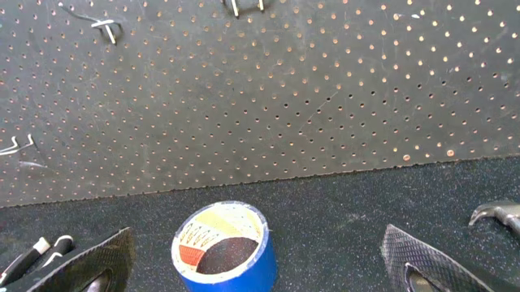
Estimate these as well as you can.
(1) Does a push to the left in the image carry the hammer at (500, 209) toward or away from the blue tape roll at (252, 276)?
Solution: toward
(2) Which side of the hammer at (500, 209), right or left in the image, would need padding to protect it from a sideways knock against the blue tape roll at (252, 276)?
Solution: left
